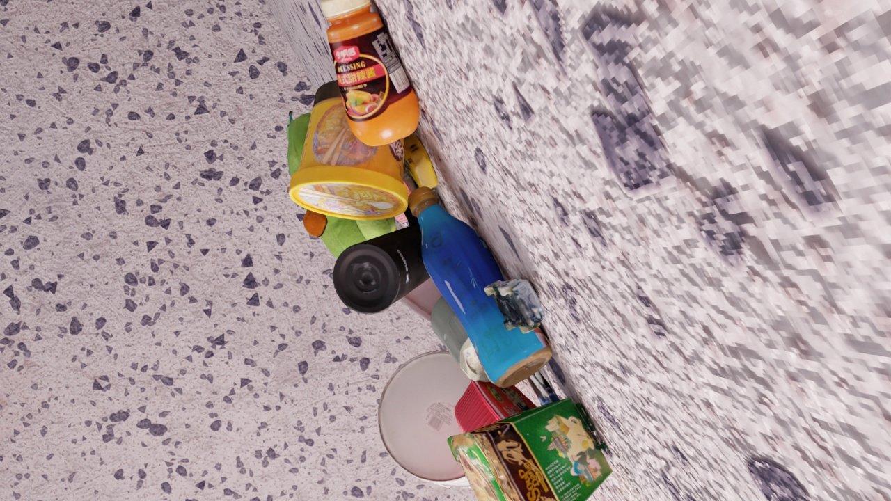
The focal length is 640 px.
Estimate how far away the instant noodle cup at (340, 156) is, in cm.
65.4
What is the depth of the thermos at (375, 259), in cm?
70.6
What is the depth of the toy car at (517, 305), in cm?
52.5
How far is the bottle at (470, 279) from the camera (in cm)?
62.5
